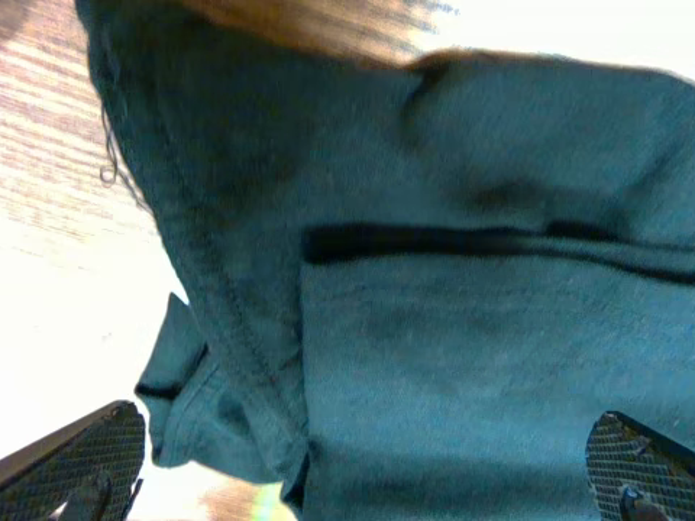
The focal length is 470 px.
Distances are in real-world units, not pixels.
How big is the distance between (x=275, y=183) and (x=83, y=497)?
9.1 cm

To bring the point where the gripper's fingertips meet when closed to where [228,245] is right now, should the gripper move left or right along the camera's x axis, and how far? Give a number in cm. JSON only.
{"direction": "left", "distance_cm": 4.3}

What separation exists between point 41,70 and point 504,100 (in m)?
0.12

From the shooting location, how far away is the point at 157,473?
0.26m

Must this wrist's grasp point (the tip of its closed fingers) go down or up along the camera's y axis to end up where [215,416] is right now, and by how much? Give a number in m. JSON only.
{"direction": "down", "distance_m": 0.036}

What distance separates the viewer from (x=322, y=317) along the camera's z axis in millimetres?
171

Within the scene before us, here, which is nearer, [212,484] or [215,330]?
[215,330]

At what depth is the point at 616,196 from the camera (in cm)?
13.3

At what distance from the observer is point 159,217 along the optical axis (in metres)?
0.15

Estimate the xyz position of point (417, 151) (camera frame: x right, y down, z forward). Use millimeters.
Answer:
(20, -31, 131)

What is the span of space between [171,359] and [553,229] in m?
0.16

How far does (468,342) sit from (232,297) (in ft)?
0.28

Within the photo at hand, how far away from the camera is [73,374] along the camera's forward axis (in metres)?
0.21

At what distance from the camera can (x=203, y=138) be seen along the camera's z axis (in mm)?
136

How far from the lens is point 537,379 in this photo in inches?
6.91

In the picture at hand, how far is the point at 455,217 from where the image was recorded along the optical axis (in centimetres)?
14.3

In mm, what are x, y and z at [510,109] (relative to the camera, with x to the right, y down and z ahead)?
(43, -40, 121)

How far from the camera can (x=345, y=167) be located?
13.6cm

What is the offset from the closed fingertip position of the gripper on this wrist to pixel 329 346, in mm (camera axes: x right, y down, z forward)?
(-10, -2, 82)

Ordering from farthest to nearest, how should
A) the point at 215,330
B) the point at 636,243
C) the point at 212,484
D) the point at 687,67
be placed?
1. the point at 212,484
2. the point at 215,330
3. the point at 636,243
4. the point at 687,67

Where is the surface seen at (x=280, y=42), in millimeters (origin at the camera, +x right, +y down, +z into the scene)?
(-17, -55, 119)

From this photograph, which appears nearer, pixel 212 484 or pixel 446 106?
pixel 446 106

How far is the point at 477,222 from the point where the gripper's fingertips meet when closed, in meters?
0.08

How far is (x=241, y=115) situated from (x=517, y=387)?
0.14 metres

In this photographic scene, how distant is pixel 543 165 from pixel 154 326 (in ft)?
0.50

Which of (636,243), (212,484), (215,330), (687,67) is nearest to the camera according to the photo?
(687,67)

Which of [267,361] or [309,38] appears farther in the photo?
[267,361]
